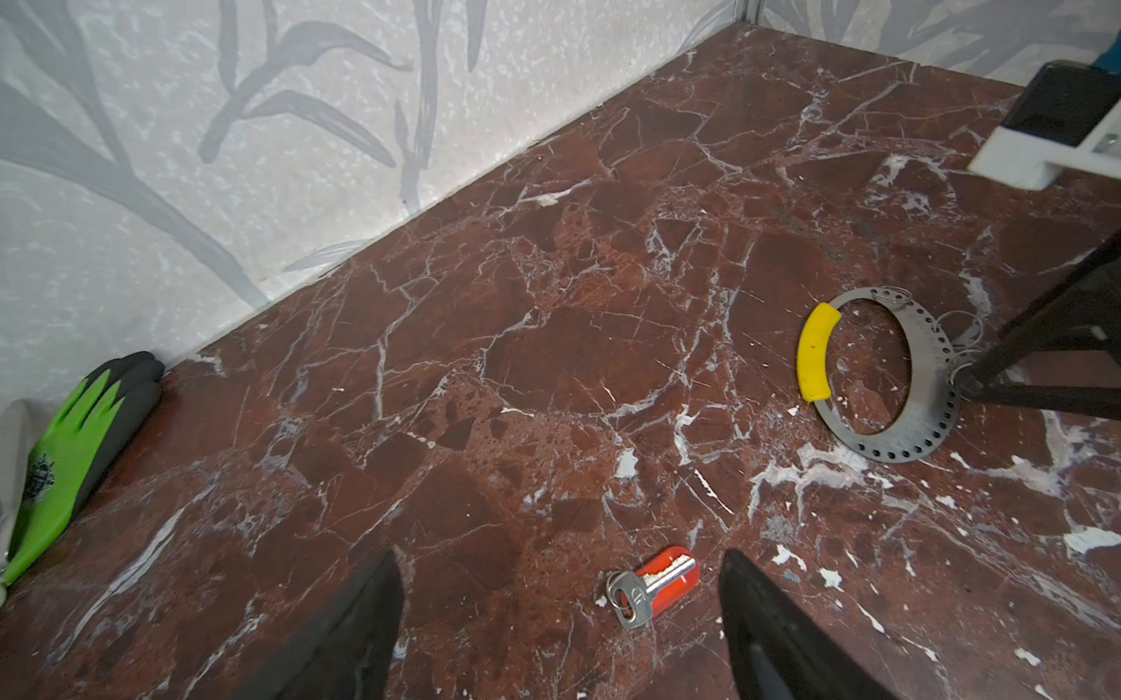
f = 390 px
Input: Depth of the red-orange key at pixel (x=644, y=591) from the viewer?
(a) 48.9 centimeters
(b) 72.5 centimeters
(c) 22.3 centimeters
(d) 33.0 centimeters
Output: c
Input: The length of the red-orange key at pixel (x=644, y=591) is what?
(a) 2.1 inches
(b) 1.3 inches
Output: a
